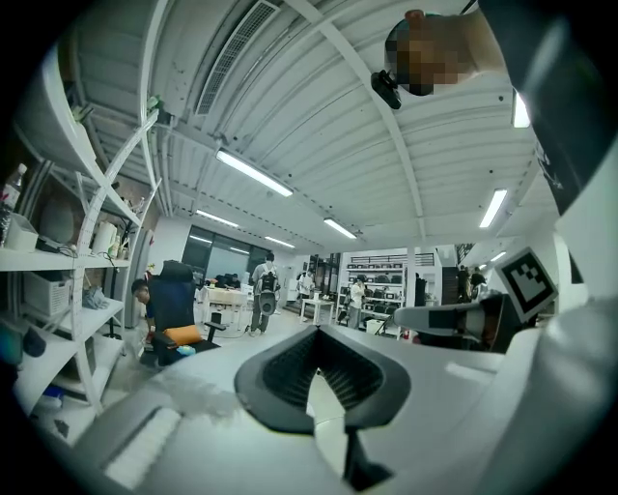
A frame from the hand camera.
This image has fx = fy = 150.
Is it the spot at (407, 199) or the spot at (350, 245) that's farther from the camera? Tell me briefly.
The spot at (350, 245) is farther.

quick check: the spot at (274, 319) or the spot at (349, 199) closer to cam? Tell me briefly.
The spot at (349, 199) is nearer the lens.

Compared with the spot at (284, 156), is the spot at (379, 207) farther from the camera? Reply YES or NO.
YES.

Report the depth value at the spot at (237, 260). Tell me briefly.
The camera is 14.7 ft from the spot at (237, 260).

How far is the spot at (350, 245) located from the spot at (237, 260)? Tell me briefly.
That's roughly 12.1 ft.

